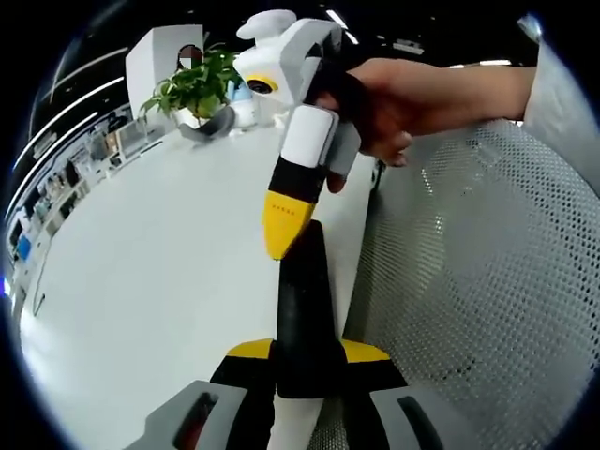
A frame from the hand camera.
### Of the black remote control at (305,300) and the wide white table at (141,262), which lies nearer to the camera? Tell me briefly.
Looks like the black remote control.

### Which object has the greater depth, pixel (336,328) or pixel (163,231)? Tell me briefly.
Pixel (163,231), by depth.

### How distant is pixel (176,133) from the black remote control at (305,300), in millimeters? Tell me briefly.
Straight line: 1041 mm.

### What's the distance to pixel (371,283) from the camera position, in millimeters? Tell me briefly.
168 mm from the camera.

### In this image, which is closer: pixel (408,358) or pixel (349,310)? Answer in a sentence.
Pixel (408,358) sits closer.

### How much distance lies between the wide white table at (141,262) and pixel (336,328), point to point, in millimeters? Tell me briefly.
About 233 mm apart.

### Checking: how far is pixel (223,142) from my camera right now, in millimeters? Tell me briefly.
Looks like 442 mm.

